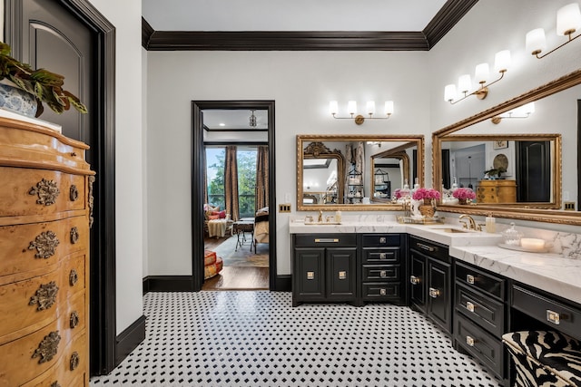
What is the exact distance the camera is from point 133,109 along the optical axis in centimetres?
217

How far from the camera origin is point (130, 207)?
6.91 ft

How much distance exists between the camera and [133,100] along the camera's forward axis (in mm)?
2174

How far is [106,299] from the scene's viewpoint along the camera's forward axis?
182 cm

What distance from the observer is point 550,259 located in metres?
1.69

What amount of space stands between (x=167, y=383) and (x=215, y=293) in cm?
156

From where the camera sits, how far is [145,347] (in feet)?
7.00

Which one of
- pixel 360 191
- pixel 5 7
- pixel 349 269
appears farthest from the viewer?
pixel 360 191

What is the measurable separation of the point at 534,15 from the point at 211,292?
13.3 feet

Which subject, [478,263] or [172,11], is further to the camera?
[172,11]

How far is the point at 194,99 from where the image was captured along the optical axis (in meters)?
3.34

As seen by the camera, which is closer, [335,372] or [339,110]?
[335,372]

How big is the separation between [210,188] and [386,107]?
6497 millimetres

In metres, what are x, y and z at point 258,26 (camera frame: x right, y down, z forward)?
(-0.39, -2.01, 3.18)

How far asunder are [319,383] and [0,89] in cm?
218

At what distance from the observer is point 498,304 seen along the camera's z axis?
1.68m

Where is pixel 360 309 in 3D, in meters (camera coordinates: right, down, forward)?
(0.75, 1.24, 2.82)

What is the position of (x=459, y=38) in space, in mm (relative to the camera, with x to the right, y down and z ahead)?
(1824, -1672, 2842)

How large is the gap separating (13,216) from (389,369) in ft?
7.34

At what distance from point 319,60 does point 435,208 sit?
2304 millimetres

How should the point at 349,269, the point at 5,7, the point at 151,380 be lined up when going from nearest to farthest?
the point at 5,7 < the point at 151,380 < the point at 349,269

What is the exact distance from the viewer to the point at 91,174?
1301 millimetres

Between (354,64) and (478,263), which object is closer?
(478,263)
